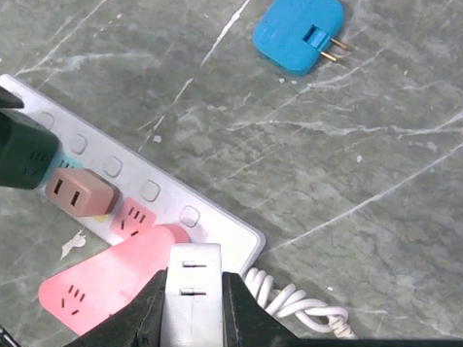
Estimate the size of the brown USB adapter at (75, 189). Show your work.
True span ≈ 5.4 cm
Opposite edges: (52, 174), (110, 212)
Apparent span = √((110 - 52)² + (212 - 174)²) = 69 px
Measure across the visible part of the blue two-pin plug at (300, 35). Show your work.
True span ≈ 6.4 cm
Opposite edges: (254, 35), (334, 35)
Apparent span = 334 - 254 = 80 px
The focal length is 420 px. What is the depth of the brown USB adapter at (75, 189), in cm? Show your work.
Depth = focal length × true span / apparent span = 420 × 5.4 / 69 = 32.9 cm
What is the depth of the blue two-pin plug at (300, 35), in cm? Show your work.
Depth = focal length × true span / apparent span = 420 × 6.4 / 80 = 33.6 cm
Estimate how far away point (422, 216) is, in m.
0.327
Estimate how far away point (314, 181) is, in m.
0.351
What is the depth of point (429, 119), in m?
0.327
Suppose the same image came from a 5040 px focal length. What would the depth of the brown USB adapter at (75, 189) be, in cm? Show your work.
Depth = focal length × true span / apparent span = 5040 × 5.4 / 69 = 394.4 cm
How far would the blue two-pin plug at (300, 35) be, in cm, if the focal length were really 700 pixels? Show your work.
Depth = focal length × true span / apparent span = 700 × 6.4 / 80 = 56.0 cm
